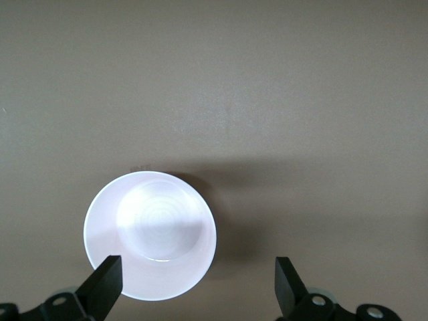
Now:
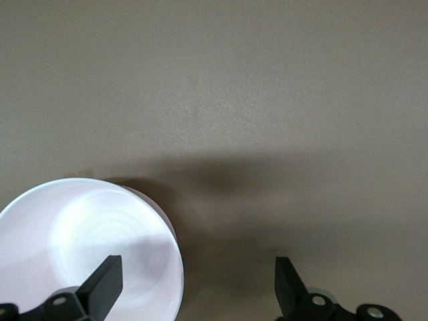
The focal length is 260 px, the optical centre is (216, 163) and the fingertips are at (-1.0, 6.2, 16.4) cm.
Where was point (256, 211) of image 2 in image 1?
[267, 203]
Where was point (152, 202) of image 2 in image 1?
[193, 190]
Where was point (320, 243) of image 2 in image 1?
[316, 230]
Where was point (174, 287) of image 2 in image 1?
[204, 253]
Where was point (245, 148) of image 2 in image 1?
[261, 157]
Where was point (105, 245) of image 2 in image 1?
[157, 220]
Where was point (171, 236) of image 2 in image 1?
[204, 217]
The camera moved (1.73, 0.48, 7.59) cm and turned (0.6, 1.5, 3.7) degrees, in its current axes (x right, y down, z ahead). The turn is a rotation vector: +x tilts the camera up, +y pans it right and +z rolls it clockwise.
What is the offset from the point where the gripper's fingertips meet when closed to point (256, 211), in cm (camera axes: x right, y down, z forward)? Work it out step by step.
Match in image 1: (267, 203)
Lens distortion: small
Corrected for the turn = (267, 203) rotated by (-0.6, -1.5, -3.7) degrees = (263, 202)
Parallax in y = 202 − 211 = -9 px, too small to triangulate
Depth by eye ≈ 19.4 cm
Right of the camera = (x − centre x) × depth ÷ focal length = (256 − 216) × 19.4 ÷ 260 = 3.0 cm
Down from the camera = (y − centre y) × depth ÷ focal length = (211 − 163) × 19.4 ÷ 260 = 3.6 cm
Offset = (right, down, depth) − fingertips = (3.0, 3.6, 19.4) − (-1.0, 6.2, 16.4) = (4.0, -2.6, 3.0) cm
Between the fingers? no
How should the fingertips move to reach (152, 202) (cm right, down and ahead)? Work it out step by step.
Match in image 1: (193, 190)
Lens distortion: small
Corrected for the turn = (193, 190) rotated by (-0.6, -1.5, -3.7) degrees = (188, 194)
Parallax in x = 188 − 152 = 36 px
Pixels from centre = 188 − 216 = -28 px
Depth = (focal length × move right − pixels from centre × move ahead) ÷ parallax = (260 × 1.73 − (-28) × 7.59) ÷ 36 = (449.8 − (-212.52)) ÷ 36 = 662.32 ÷ 36 = 18.4 cm
Right of the camera = (x − centre x) × depth ÷ focal length = (152 − 216) × 18.4 ÷ 260 = -4.5 cm
Down from the camera = (y − centre y) × depth ÷ focal length = (202 − 163) × 18.4 ÷ 260 = 2.8 cm
Offset = (right, down, depth) − fingertips = (-4.5, 2.8, 18.4) − (-1.0, 6.2, 16.4) = (-3.5, -3.4, 2.0) cm
Between the fingers? no
